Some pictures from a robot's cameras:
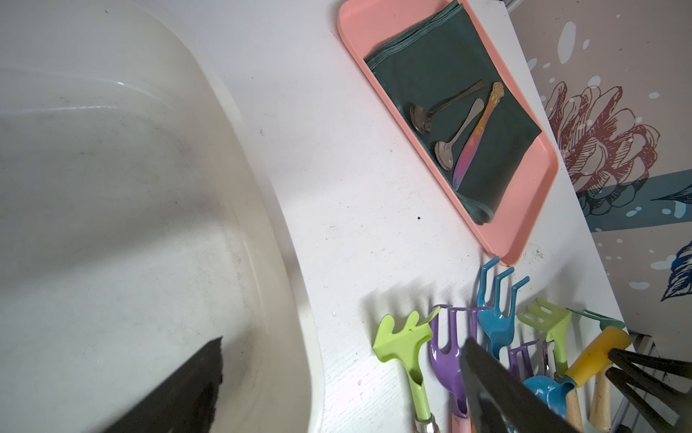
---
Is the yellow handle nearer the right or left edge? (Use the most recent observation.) right
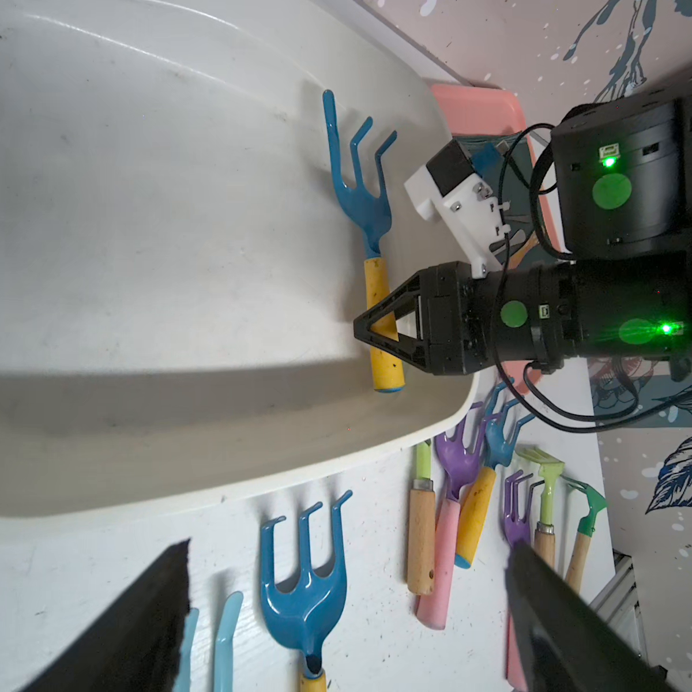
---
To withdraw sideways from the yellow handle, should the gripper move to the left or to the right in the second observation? left
